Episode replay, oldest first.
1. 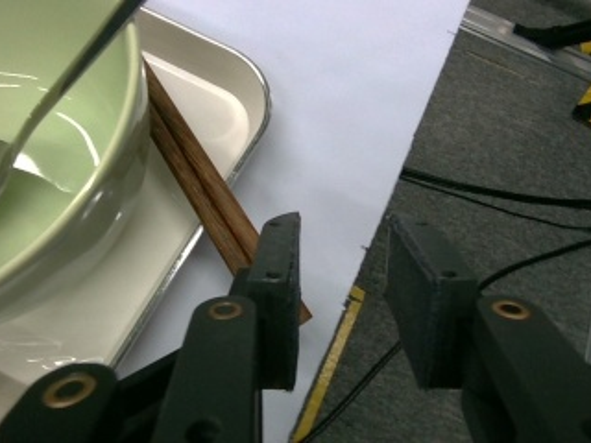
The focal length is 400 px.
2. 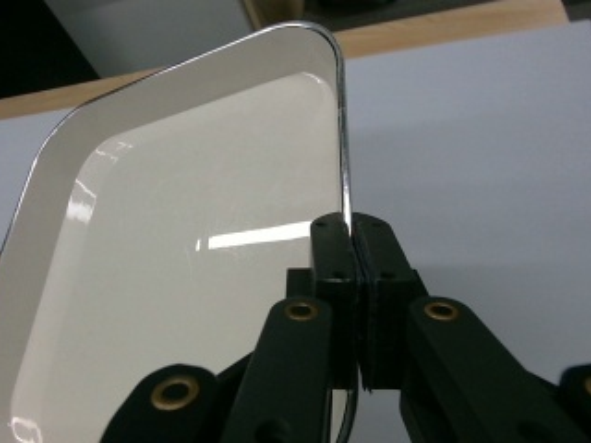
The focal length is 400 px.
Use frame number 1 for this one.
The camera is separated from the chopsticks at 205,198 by 0.14 metres.
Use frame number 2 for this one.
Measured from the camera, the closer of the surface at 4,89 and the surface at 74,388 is the surface at 74,388.
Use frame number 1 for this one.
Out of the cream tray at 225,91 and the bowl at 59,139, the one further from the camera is the cream tray.
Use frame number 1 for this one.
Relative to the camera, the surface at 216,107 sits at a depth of 0.17 metres.
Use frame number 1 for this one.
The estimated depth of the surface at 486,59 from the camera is 1.01 metres.
